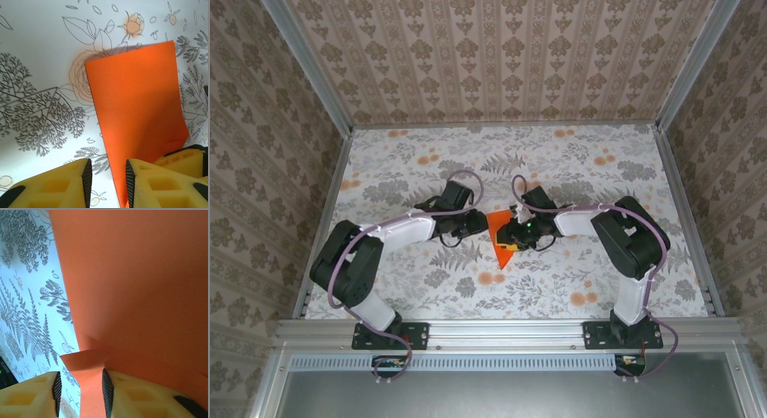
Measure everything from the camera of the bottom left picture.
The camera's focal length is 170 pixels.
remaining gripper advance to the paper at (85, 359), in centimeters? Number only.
0.5
